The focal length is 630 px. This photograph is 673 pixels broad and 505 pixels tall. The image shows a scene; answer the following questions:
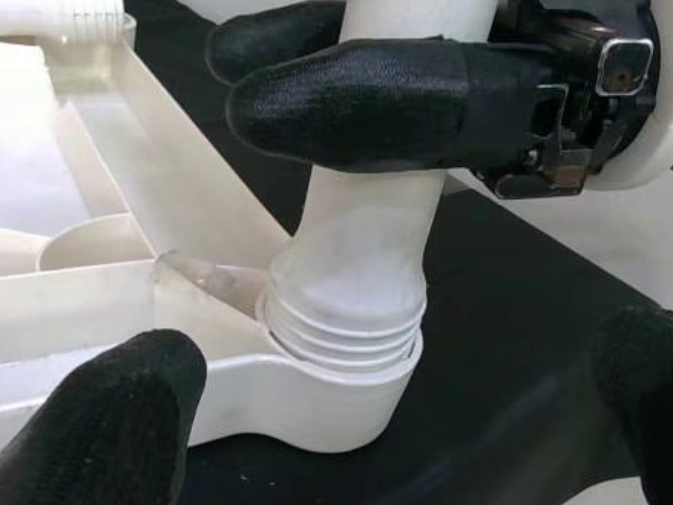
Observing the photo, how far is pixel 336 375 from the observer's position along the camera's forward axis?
0.213 m

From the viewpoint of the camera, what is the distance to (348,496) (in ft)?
0.716

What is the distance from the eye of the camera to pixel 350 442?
0.230 metres

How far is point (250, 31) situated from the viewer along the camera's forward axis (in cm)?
16.7

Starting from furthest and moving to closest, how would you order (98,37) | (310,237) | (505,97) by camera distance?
(98,37) → (310,237) → (505,97)

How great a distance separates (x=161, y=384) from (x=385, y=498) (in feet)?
0.533

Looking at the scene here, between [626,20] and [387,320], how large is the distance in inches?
4.38

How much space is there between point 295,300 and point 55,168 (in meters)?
0.194

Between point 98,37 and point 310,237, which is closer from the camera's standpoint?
point 310,237

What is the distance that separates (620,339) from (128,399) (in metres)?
0.068

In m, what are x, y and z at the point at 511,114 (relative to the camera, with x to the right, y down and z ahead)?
(0.036, -0.028, 0.129)

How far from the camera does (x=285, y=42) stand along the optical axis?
0.168 metres

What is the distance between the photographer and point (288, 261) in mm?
213

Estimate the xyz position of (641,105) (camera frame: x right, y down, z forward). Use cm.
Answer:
(7.2, -3.5, 14.6)

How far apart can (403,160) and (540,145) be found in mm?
34

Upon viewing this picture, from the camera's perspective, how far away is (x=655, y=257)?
0.455 metres

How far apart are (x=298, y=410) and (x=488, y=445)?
0.084 meters

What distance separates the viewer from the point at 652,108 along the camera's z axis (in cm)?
14.9

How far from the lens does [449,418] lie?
0.256m

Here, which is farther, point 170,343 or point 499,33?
point 499,33

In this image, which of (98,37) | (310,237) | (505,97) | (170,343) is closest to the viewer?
(170,343)

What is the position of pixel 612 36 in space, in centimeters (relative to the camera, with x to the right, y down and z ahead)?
(5.8, -4.5, 13.1)

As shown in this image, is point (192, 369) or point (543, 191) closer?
point (192, 369)
